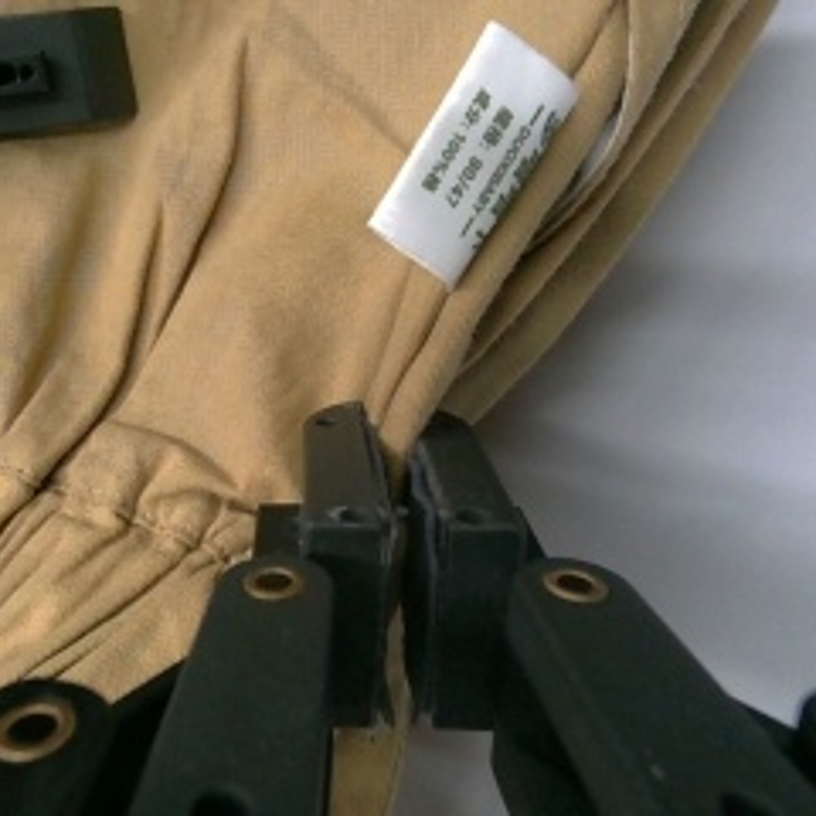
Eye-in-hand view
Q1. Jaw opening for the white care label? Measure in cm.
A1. 1.4 centimetres.

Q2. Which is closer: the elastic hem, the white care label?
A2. The white care label.

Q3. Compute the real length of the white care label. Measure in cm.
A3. 2.8 centimetres.

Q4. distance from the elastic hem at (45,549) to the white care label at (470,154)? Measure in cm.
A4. 9.7 centimetres.

